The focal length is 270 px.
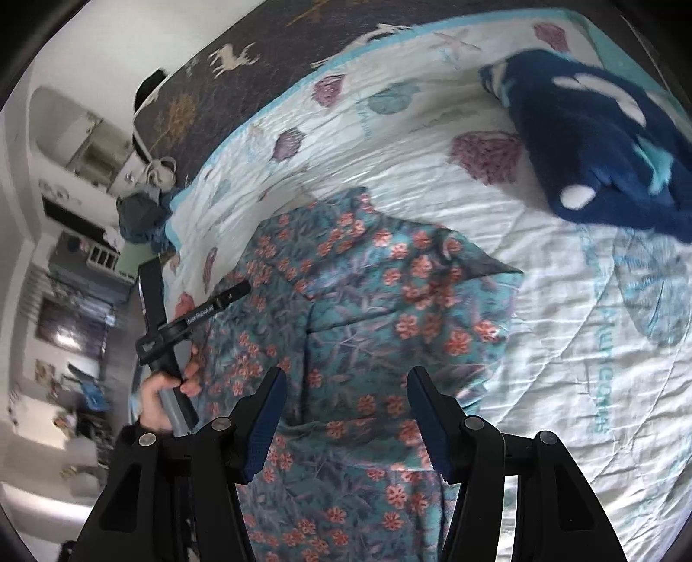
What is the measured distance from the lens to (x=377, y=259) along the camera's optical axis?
23.9 centimetres

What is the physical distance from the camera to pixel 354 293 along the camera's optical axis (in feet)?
0.786

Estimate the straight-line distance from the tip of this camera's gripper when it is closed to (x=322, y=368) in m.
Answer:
0.108

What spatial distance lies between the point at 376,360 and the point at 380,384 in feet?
0.064

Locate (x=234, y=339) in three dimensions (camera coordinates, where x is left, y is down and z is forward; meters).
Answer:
(0.145, 0.047, 0.317)

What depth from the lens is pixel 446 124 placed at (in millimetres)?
291

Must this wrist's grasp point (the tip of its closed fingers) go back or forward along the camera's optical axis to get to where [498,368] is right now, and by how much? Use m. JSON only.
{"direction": "forward", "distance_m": 0.026}

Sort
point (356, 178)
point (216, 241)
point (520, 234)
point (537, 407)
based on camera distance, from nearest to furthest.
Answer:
point (537, 407) → point (520, 234) → point (356, 178) → point (216, 241)

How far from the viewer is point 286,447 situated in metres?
0.225

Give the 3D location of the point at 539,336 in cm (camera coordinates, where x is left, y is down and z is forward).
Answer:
(-12.9, 2.3, 14.5)

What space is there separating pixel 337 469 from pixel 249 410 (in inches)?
5.83

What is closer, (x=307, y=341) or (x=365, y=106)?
(x=307, y=341)

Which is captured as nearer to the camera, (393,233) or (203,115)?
(393,233)

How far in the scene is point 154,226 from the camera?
86.4 centimetres

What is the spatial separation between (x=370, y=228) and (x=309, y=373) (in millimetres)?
150

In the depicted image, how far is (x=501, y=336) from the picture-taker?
6.14 inches

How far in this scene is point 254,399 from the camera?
0.092 m

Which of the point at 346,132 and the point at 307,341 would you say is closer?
the point at 307,341

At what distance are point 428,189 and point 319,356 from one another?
193 mm

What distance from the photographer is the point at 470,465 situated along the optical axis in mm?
58

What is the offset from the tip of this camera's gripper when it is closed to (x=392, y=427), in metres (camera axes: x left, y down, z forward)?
(-0.028, 0.046, 0.031)

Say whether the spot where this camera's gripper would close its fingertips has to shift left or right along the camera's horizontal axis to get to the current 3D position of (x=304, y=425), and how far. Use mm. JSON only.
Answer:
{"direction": "left", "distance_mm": 39}

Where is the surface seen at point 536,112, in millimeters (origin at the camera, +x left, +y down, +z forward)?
(-155, -156, 133)

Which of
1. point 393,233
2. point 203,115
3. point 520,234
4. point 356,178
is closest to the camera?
point 520,234

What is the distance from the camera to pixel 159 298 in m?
0.241

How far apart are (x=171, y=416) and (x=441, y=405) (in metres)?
0.298

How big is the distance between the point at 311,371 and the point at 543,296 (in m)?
0.203
